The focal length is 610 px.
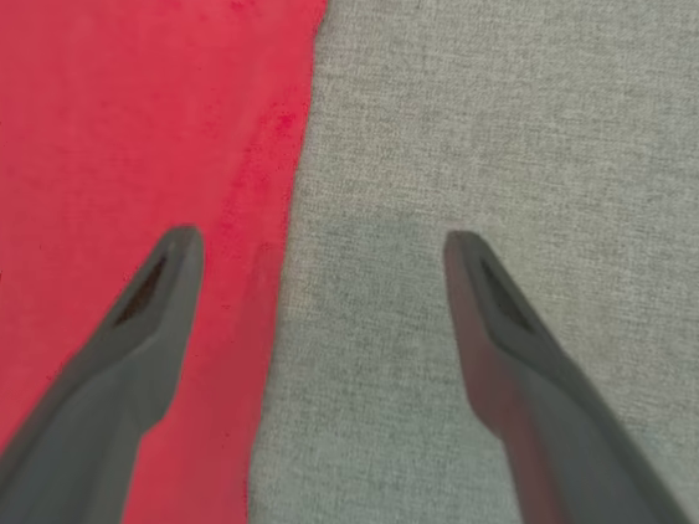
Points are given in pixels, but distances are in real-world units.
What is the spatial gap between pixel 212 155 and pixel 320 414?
3.71 inches

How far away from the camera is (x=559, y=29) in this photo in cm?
20.9

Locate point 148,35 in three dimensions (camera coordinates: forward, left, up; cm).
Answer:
(21.0, 7.4, 8.3)

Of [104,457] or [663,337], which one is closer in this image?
[104,457]

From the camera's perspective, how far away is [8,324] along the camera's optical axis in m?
0.207

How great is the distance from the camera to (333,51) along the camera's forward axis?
0.686 ft

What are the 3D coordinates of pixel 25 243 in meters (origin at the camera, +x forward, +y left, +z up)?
(0.207, 0.115, 0.006)

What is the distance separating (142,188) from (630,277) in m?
0.165

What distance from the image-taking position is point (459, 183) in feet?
0.677

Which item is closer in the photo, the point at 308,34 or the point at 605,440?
the point at 605,440

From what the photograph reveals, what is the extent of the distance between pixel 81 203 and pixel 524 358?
0.570 ft

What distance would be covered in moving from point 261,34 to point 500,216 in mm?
105

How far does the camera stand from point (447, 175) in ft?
0.678

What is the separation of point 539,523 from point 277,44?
0.576 feet

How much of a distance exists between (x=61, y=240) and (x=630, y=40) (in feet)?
0.687

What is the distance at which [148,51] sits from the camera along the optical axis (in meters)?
0.210

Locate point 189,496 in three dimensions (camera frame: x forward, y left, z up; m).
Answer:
(0.207, 0.053, -0.077)

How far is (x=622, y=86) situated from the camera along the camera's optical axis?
207 mm

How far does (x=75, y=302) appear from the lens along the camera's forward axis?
0.673 ft

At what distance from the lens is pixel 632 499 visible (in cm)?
6.8
